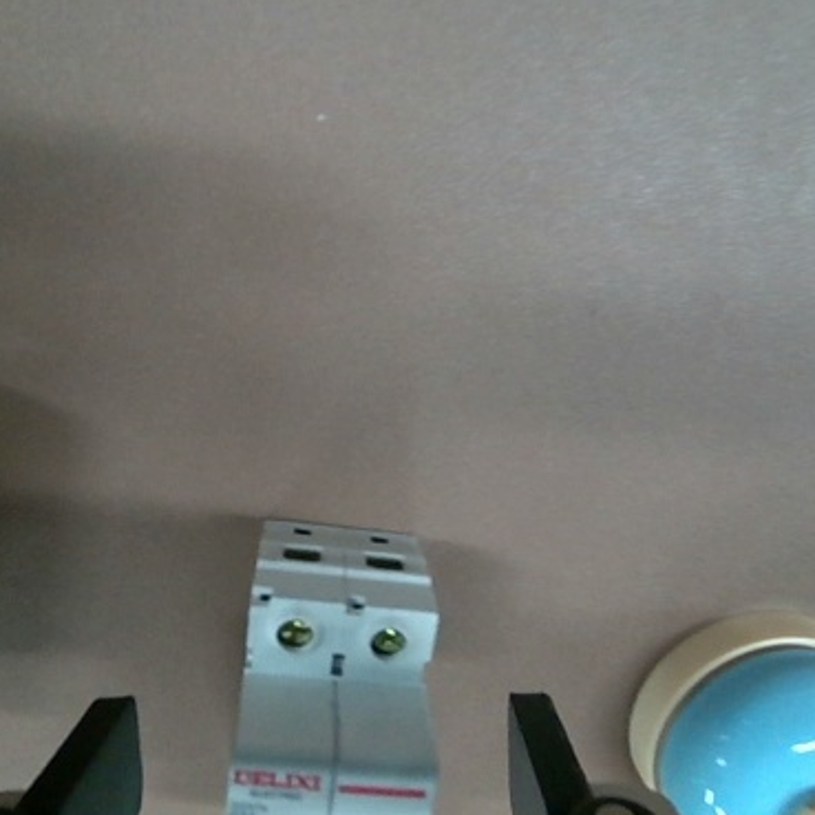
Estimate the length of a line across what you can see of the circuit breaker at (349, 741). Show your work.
Actual size ≈ 3.3 cm
Edges: (237, 729), (433, 750)
Apparent size = √((433 − 237)² + (750 − 729)²) = 197 px
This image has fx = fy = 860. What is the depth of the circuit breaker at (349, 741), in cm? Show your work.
Distance from the camera = focal length × actual size / apparent size = 860 × 3.3 / 197 = 14.4 cm
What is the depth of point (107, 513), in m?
0.194
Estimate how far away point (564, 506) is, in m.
0.199
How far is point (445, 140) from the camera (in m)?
0.176
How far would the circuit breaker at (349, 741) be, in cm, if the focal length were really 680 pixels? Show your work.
Distance from the camera = focal length × actual size / apparent size = 680 × 3.3 / 197 = 11.4 cm
